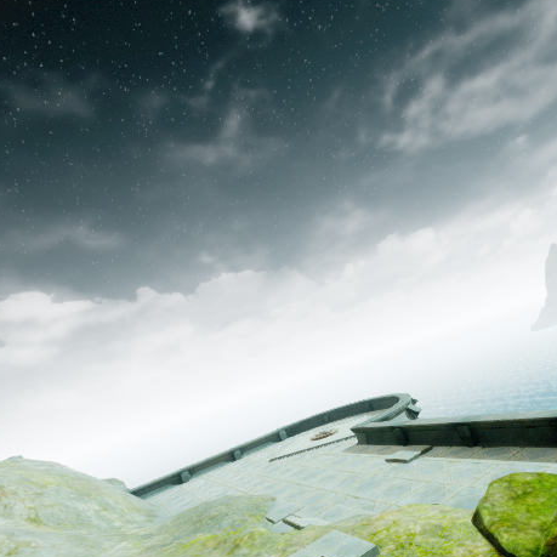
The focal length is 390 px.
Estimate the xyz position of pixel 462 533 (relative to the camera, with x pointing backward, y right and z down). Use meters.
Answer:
(-6.47, 3.34, 4.59)

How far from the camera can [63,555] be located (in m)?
12.1

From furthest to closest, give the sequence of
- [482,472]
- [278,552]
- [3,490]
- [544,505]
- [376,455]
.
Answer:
[3,490], [376,455], [482,472], [278,552], [544,505]

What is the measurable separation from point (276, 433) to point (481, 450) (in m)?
19.7

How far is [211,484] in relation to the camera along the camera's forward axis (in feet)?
72.9

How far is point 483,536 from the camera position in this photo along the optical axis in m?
6.13

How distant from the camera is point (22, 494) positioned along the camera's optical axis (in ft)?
56.7

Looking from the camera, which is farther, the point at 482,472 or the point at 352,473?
the point at 352,473

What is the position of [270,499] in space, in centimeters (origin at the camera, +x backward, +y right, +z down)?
(-1439, -21, 838)

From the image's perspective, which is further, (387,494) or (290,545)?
(387,494)

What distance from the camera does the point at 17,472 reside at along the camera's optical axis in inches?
778

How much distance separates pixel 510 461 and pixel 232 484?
14565 mm

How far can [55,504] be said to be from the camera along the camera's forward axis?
17.6m

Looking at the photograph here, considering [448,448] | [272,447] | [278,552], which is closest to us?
[278,552]

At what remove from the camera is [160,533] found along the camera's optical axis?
46.8 ft

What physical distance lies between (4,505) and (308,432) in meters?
18.4

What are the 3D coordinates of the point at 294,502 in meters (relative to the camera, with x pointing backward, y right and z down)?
(-13.05, 0.64, 7.77)

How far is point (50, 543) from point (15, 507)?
16.9ft

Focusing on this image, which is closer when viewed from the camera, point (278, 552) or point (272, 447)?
point (278, 552)

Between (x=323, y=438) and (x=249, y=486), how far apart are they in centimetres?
648

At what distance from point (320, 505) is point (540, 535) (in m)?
7.88

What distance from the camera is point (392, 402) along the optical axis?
86.0 ft

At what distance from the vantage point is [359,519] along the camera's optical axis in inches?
348
